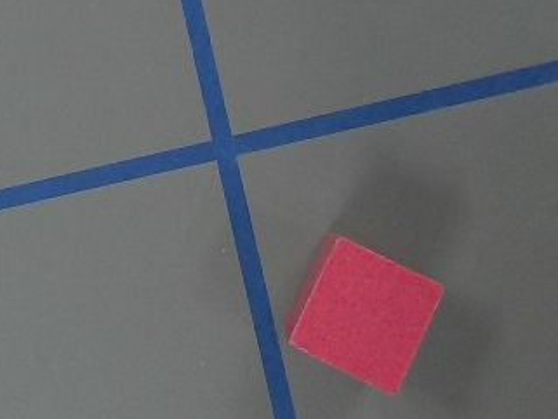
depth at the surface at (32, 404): 0.398 metres.
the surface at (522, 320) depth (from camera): 0.409 metres.
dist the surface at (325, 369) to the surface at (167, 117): 0.146 metres.
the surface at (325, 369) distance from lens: 0.406 metres.
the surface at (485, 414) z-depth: 0.410 metres.
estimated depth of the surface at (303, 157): 0.403 metres.
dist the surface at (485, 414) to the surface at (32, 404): 0.221 metres.
